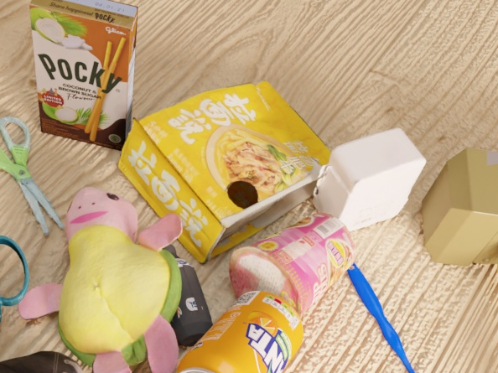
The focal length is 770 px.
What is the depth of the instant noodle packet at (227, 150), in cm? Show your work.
Edge pixels: (155, 212), (288, 103)
True size ~ 19.5 cm
Apparent size = sqrt((288 - 155)**2 + (212 - 103)**2) = 172 px
Depth = focal length * true size / apparent size = 770 * 19.5 / 172 = 87.3 cm
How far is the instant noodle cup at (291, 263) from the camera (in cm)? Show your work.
Edge pixels: (235, 295), (352, 242)
True size ~ 13.4 cm
Apparent size = sqrt((352 - 235)**2 + (295 - 242)**2) = 128 px
Depth = focal length * true size / apparent size = 770 * 13.4 / 128 = 80.6 cm
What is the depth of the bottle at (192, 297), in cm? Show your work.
Edge pixels: (167, 245), (197, 341)
True size ~ 10.3 cm
Apparent size = sqrt((197 - 167)**2 + (341 - 245)**2) = 101 px
Depth = focal length * true size / apparent size = 770 * 10.3 / 101 = 78.5 cm
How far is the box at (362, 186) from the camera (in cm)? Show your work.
Edge pixels: (399, 128), (349, 230)
True size ~ 12.6 cm
Apparent size = sqrt((399 - 349)**2 + (230 - 128)**2) = 114 px
Depth = focal length * true size / apparent size = 770 * 12.6 / 114 = 85.1 cm
